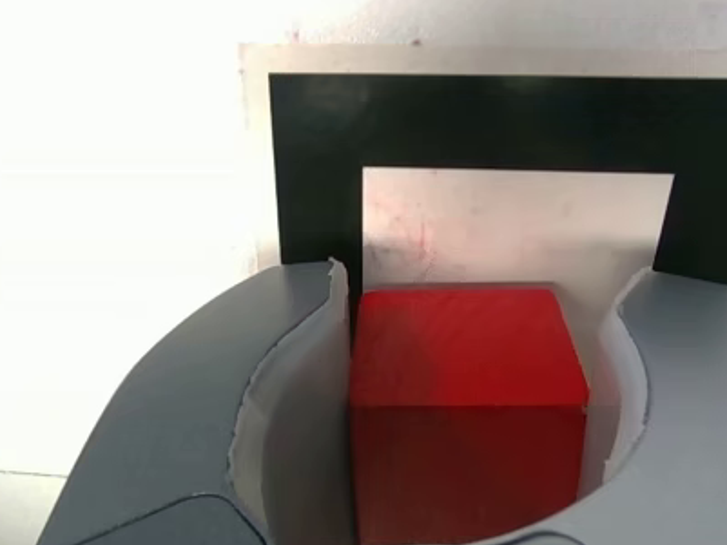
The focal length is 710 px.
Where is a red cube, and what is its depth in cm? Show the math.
Location: (468, 388)
Edges: (352, 421), (584, 409)
Apparent size = sqrt((584 - 352)^2 + (421 - 409)^2) = 232 px
Actual size: about 3.8 cm
Depth = focal length * actual size / apparent size = 710 * 3.8 / 232 = 11.6 cm
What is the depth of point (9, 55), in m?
0.139
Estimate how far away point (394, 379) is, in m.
0.124
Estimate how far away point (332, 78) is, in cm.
13.5
